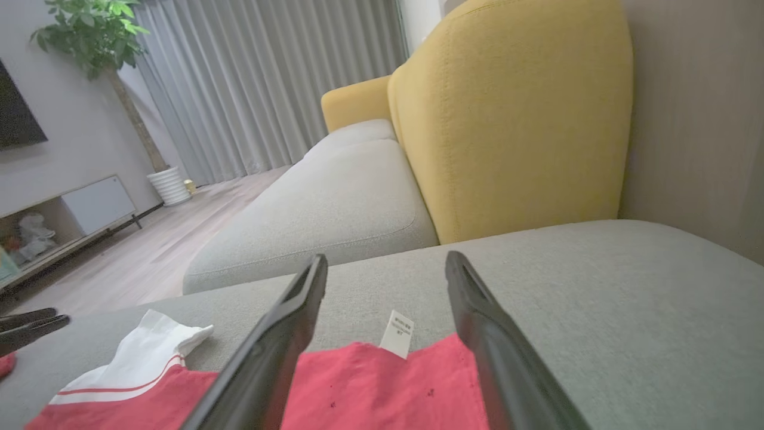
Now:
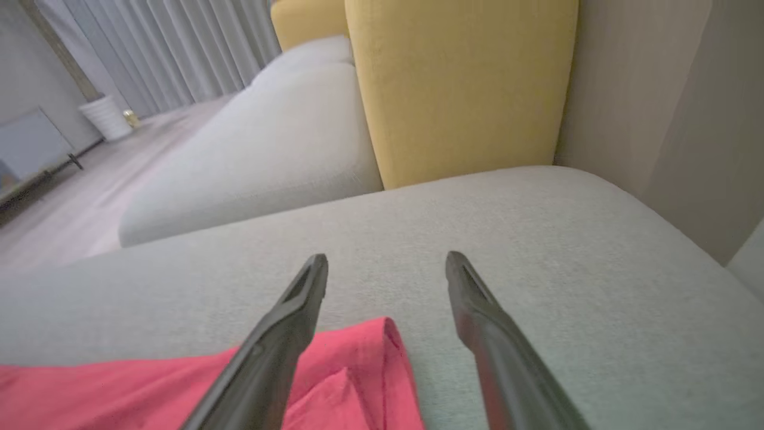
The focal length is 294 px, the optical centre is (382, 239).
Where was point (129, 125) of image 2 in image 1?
[187, 192]
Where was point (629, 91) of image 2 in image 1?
[698, 146]
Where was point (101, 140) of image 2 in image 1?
[161, 204]
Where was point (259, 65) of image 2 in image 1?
[306, 145]
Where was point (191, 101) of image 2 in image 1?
[244, 174]
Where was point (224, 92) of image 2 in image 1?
[273, 166]
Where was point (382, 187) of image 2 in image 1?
[438, 243]
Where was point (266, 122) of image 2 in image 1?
[325, 186]
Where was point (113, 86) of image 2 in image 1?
[179, 160]
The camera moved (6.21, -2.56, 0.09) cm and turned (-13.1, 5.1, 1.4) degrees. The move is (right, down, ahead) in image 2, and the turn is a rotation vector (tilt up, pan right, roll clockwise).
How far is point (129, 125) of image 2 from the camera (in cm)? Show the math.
Same point in image 1: (187, 192)
Lens distortion: too large to triangulate
Depth by eye ≈ 281.7 cm
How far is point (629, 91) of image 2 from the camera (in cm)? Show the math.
Same point in image 1: (698, 146)
Lens distortion: too large to triangulate
Depth by eye ≈ 35.2 cm
